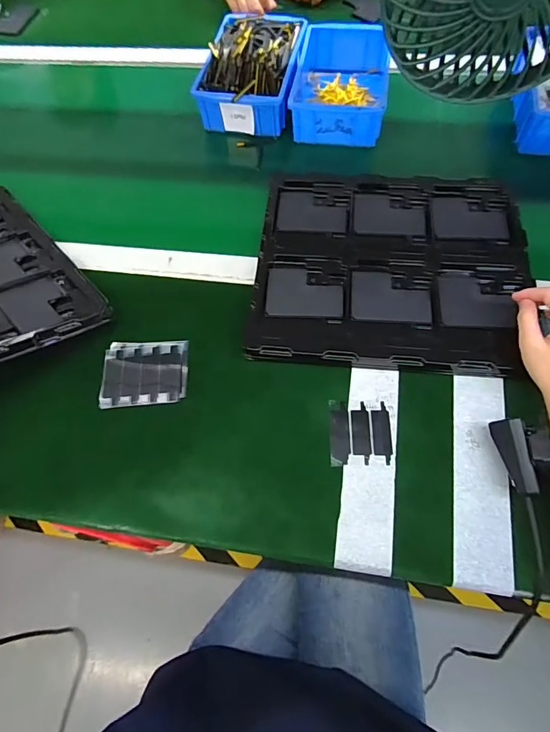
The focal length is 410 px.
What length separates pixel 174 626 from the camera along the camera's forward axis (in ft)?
3.496

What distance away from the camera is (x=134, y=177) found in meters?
1.530

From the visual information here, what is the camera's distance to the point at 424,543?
39.2cm

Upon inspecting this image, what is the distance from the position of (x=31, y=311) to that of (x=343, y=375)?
0.367 metres

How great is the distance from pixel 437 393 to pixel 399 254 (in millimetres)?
179

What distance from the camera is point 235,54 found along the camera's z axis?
610 millimetres

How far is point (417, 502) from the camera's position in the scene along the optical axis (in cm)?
40.7

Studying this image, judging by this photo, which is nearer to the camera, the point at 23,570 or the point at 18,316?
the point at 18,316

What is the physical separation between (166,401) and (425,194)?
42.8 cm

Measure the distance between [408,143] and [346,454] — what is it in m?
0.507

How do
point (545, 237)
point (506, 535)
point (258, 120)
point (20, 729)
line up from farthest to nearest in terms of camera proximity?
1. point (20, 729)
2. point (545, 237)
3. point (258, 120)
4. point (506, 535)

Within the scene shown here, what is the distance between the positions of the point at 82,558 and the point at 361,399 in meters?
1.047

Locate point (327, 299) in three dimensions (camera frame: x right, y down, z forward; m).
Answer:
(0.063, -0.079, 0.492)

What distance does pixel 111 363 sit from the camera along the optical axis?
18.92 inches

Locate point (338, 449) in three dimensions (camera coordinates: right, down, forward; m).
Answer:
(0.066, 0.087, 0.430)

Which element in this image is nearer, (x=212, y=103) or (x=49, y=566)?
(x=212, y=103)

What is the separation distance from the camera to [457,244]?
1.760 ft

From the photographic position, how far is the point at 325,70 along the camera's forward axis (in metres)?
0.697

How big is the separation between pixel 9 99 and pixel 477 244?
4.669 ft

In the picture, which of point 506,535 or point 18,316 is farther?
point 18,316

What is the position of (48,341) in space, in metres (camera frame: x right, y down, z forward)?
(-0.249, -0.027, 0.452)

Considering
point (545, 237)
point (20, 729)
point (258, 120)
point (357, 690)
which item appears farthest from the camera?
point (20, 729)

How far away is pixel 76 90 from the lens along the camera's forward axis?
1.274 metres
